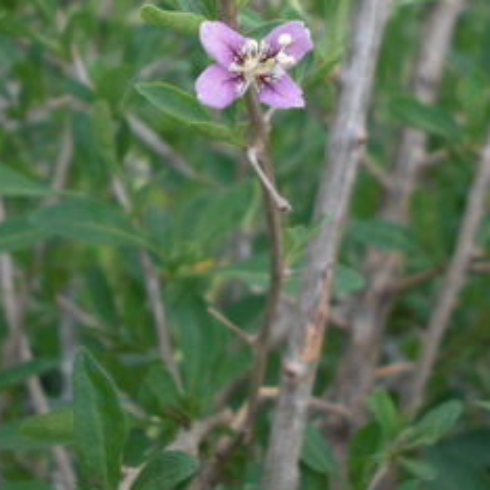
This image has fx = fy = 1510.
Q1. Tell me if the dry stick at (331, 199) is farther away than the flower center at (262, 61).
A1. yep

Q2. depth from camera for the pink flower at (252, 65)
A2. 215 millimetres from the camera.

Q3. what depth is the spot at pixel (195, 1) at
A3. 219 millimetres or so.

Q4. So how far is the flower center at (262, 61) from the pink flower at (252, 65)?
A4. That's roughly 3 millimetres.

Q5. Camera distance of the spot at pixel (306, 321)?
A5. Roughly 271 millimetres from the viewpoint.

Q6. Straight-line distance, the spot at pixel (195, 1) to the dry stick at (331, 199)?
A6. Somewhere around 71 millimetres.

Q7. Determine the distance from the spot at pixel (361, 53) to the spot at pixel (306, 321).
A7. 50 millimetres or so.

